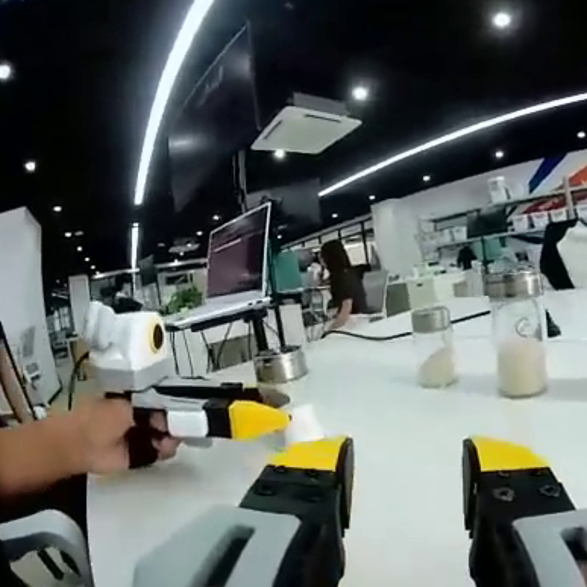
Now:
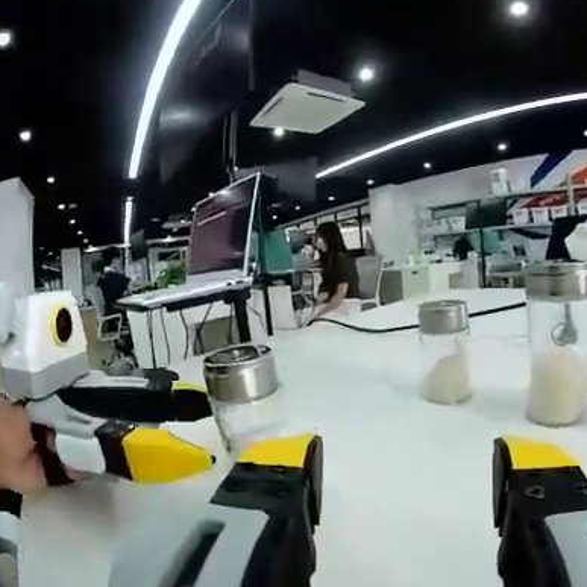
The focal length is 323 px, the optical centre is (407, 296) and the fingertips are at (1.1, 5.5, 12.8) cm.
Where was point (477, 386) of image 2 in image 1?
[460, 373]
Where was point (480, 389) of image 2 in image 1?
[463, 375]
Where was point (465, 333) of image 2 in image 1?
[448, 331]
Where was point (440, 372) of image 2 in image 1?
[431, 364]
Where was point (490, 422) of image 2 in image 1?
[471, 398]
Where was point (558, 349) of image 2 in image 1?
[521, 339]
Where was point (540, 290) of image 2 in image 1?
[499, 294]
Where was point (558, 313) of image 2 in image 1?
[518, 310]
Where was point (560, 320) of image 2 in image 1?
[521, 316]
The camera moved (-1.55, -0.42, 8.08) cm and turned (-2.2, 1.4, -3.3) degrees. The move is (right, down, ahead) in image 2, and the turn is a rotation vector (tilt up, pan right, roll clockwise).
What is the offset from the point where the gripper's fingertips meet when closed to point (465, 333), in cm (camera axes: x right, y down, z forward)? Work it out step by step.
Same point in image 1: (448, 331)
Lens distortion: small
Without the rotation = (448, 331) rotated by (2.2, -1.4, 3.3) degrees = (438, 320)
Disparity in x = 438 - 465 = -27 px
Pixels from centre = 438 - 407 = 31 px
Depth = (focal length · move right - pixels from centre · move ahead) / disparity = (323 · (-1.55) - 31 · 8.08) / (-27) = (-500.65 - 250.48) / (-27) = -751.13 / (-27) = 27.8 cm
Right of the camera = (x - centre x) · depth / focal length = (465 - 407) · 27.8 / 323 = 5.0 cm
Down from the camera = (y - centre y) · depth / focal length = (333 - 296) · 27.8 / 323 = 3.2 cm
From the fingertips = (right, down, depth) - fingertips = (5.0, 3.2, 27.8) - (1.1, 5.5, 12.8) = (3.9, -2.3, 15.0) cm
Between the fingers? no
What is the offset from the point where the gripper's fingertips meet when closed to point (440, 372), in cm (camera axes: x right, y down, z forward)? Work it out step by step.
Same point in image 1: (431, 364)
Lens distortion: small
Without the rotation = (431, 364) rotated by (2.2, -1.4, 3.3) degrees = (419, 352)
Disparity in x = 419 - 440 = -21 px
Pixels from centre = 419 - 407 = 12 px
Depth = (focal length · move right - pixels from centre · move ahead) / disparity = (323 · (-1.55) - 12 · 8.08) / (-21) = (-500.65 - 96.96) / (-21) = -597.61 / (-21) = 28.5 cm
Right of the camera ≈ 3.0 cm
Down from the camera ≈ 6.9 cm
From the fingertips = (right, down, depth) - fingertips = (3.0, 6.9, 28.5) - (1.1, 5.5, 12.8) = (1.9, 1.4, 15.7) cm
Between the fingers? no
